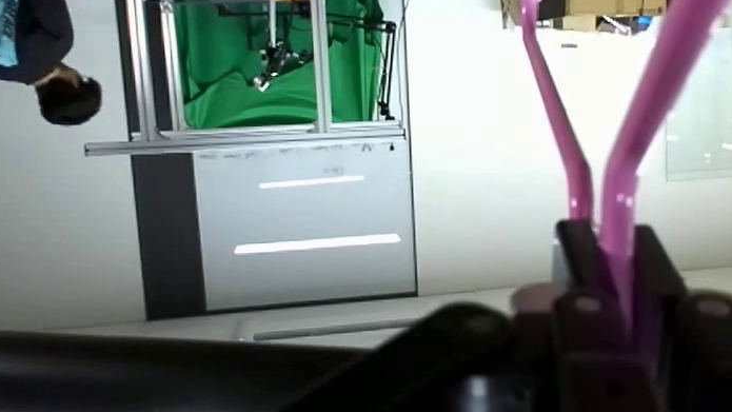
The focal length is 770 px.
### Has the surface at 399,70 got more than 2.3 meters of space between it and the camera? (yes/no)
Yes

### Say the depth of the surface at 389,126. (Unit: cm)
About 387.3 centimeters

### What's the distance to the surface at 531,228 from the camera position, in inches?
About 174.4 inches

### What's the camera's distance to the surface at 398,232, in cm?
About 443.8 centimeters

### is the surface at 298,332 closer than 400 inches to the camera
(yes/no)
Yes

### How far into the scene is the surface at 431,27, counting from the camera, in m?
About 4.112 meters

